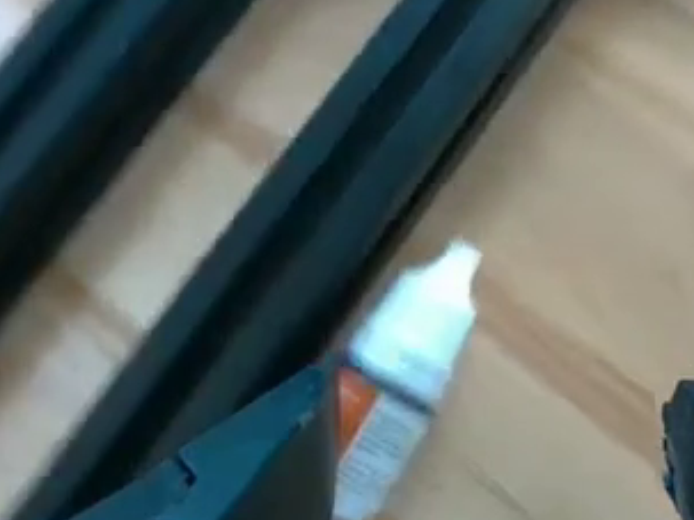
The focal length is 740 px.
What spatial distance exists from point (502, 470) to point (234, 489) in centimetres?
8.7

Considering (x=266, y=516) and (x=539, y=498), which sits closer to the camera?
(x=266, y=516)

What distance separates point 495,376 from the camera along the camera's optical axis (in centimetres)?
14.8

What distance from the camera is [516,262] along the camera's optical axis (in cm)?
15.4

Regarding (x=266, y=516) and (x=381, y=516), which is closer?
(x=266, y=516)

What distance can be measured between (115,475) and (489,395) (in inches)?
2.76

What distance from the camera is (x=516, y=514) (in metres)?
0.14

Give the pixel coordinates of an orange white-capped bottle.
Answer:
(401, 363)

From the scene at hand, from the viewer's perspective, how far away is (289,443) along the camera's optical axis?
8.0cm

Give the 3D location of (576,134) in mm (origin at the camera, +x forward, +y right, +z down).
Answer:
(160, 51, -28)

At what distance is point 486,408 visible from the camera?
5.77 inches

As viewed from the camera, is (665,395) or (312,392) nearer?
(312,392)

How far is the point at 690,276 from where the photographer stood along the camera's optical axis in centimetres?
15.0

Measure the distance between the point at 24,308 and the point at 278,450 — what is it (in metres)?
0.10

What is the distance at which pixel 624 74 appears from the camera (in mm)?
162

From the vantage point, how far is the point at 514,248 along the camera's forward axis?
0.509 feet

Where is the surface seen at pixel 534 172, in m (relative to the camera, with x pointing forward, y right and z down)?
(0.159, 0.041, -0.019)

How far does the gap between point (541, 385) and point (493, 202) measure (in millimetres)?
40
